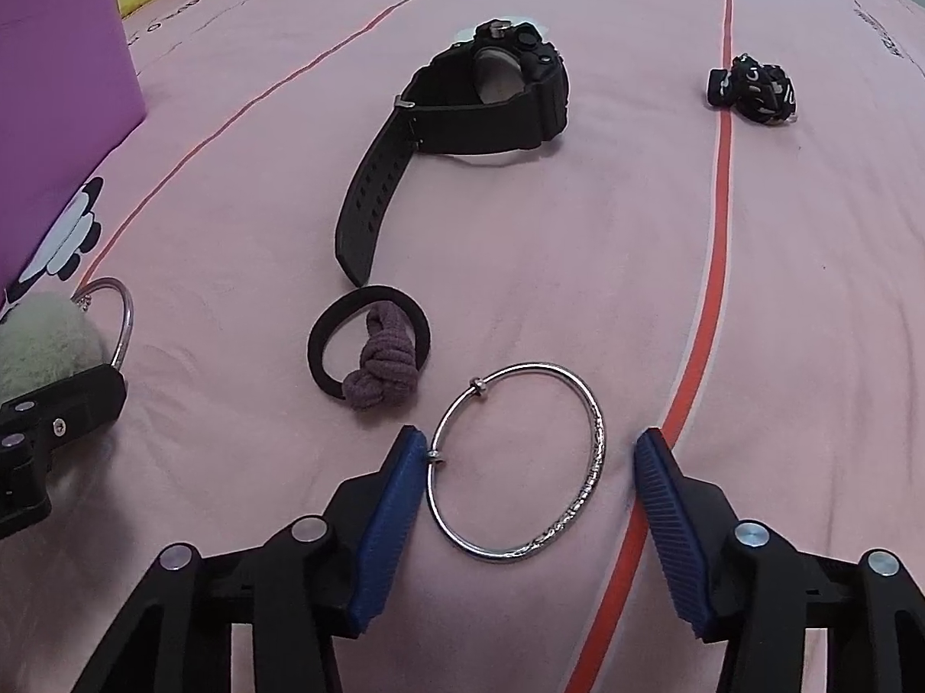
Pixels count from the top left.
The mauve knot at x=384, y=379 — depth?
115 mm.
